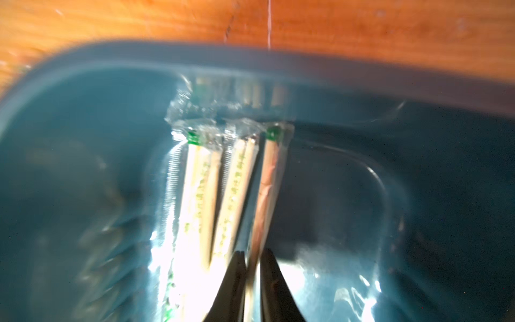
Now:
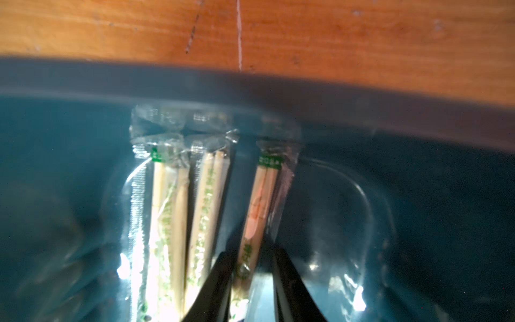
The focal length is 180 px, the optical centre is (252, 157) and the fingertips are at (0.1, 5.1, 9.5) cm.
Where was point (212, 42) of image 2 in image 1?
[244, 40]
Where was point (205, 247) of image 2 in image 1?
[232, 226]
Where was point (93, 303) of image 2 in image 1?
[130, 267]
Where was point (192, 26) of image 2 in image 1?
[227, 26]
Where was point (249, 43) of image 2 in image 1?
[278, 41]
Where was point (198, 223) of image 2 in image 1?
[227, 202]
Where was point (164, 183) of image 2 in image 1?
[199, 162]
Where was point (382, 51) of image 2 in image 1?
[404, 50]
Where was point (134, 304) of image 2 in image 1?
[163, 273]
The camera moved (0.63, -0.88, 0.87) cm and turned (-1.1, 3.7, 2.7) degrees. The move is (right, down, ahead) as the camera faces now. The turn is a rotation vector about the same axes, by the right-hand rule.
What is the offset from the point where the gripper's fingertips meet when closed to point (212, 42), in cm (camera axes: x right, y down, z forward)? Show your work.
Match in image 1: (244, 40)
Lens distortion: small, but non-square pixels can throw off triangulation
Estimated depth ≈ 8.9 cm
Right of the camera ≈ -2.0 cm
Down from the camera ≈ -5.3 cm
Offset = (right, down, depth) − fingertips = (-2.0, -5.3, 8.9) − (0.1, 5.1, 9.5) = (-2.1, -10.4, -0.6) cm
Between the fingers? no
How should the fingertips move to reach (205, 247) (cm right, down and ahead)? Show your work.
Match in image 1: (232, 226)
Lens distortion: small
Corrected for the turn = (232, 226) rotated by (1.1, -3.7, -2.7) degrees = (224, 224)
Shift in y = 224 − 247 = -23 px
Pixels from centre = 224 − 157 = 67 px
Depth = (focal length × move down − pixels from centre × move ahead) ÷ shift = (180 × (-0.88) − 67 × 0.87) ÷ (-23) = (-158.4 − 58.29) ÷ (-23) = -216.69 ÷ (-23) = 9.4 cm
Right of the camera ≈ -2.4 cm
Down from the camera ≈ 4.4 cm
Offset = (right, down, depth) − fingertips = (-2.4, 4.4, 9.4) − (0.1, 5.1, 9.5) = (-2.5, -0.7, -0.1) cm
Between the fingers? maybe
